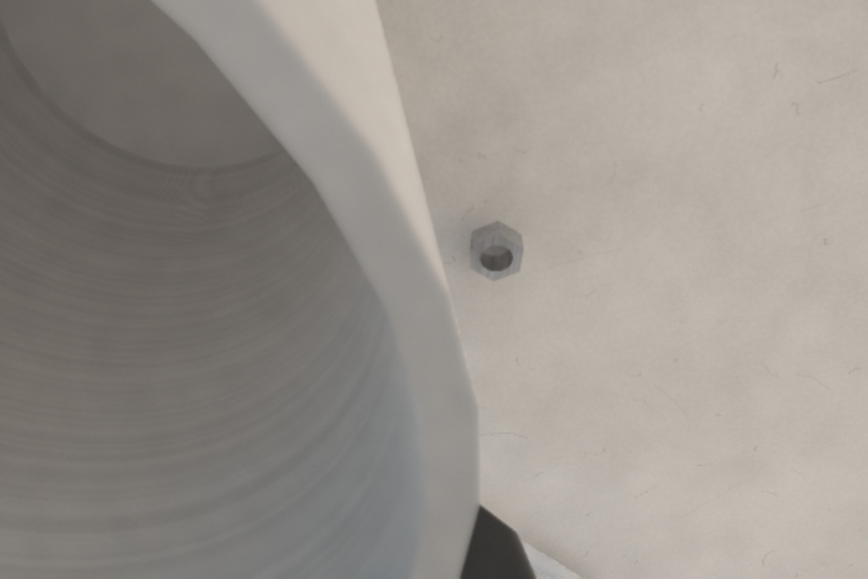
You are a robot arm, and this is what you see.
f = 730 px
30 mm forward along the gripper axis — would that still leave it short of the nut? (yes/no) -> no
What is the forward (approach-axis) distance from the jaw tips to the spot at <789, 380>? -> 17 mm along the approach axis.
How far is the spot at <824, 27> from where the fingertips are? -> Distance is 100 mm.
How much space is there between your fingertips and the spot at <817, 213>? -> 90 mm.
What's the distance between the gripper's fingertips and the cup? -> 48 mm from the fingertips.
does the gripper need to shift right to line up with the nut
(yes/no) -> yes
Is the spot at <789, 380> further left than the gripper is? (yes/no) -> no
